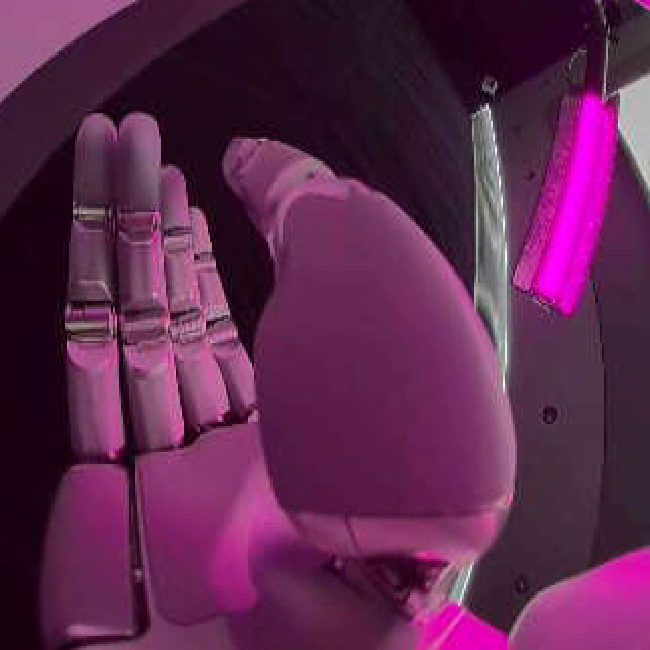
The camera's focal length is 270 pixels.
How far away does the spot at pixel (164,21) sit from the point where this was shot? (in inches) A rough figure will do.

8 inches

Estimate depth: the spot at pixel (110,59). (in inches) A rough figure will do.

6 inches

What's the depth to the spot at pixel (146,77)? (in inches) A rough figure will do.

9 inches

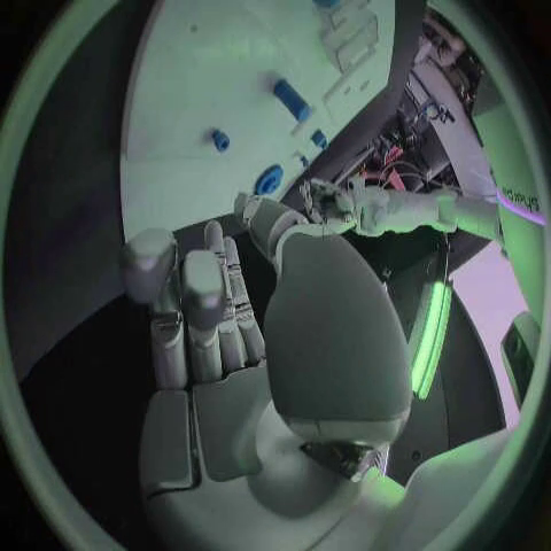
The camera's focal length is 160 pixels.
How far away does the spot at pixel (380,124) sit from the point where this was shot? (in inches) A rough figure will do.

15 inches

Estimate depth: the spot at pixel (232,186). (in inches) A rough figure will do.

9 inches

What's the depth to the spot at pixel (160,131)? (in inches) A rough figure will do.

3 inches

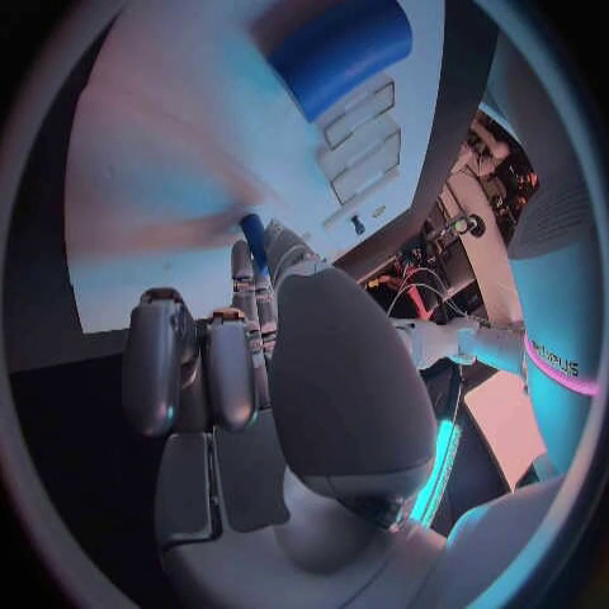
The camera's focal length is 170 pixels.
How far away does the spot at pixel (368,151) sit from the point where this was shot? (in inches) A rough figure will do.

4 inches

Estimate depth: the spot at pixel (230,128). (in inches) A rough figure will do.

3 inches

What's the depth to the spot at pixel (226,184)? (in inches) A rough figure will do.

4 inches

